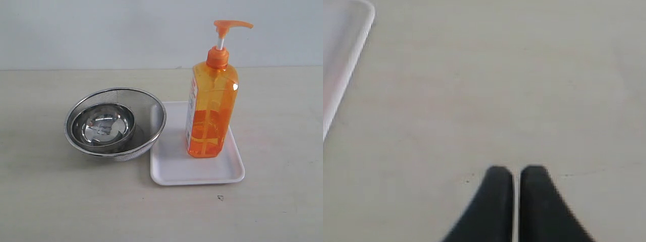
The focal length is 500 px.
Distance (the tray at pixel (323, 78), the point at (327, 74)) ... 0.4 centimetres
depth at the tray at pixel (323, 78) ... 42.3 centimetres
more remote of the point at (550, 214) and the point at (636, 101) ... the point at (636, 101)
measured depth of the point at (433, 202) ... 33.4 centimetres
the point at (436, 174)-to-point at (327, 74) depth gap ... 7.3 centimetres
range to the point at (513, 30) ... 49.9 centimetres
depth to the point at (447, 96) ... 41.6 centimetres
